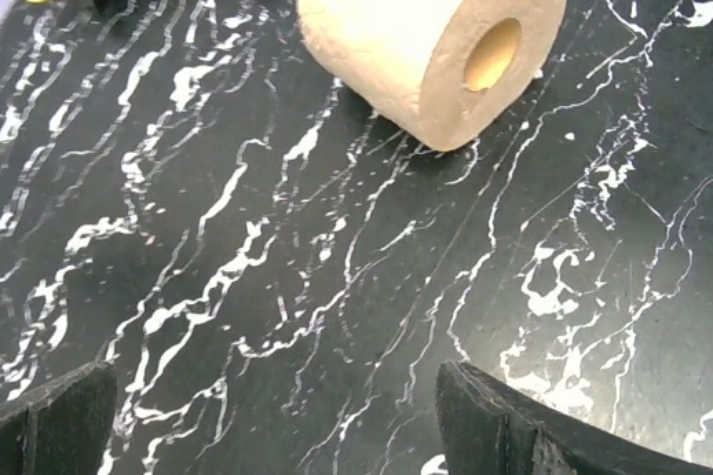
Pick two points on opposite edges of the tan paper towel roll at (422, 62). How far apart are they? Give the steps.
True size ~ 13.4 cm
Edges: (318, 62), (543, 62)
Size in the image = 543 - 318 = 225 px
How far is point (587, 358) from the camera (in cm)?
28.7
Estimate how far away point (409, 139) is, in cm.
35.3
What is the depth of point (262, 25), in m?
0.420
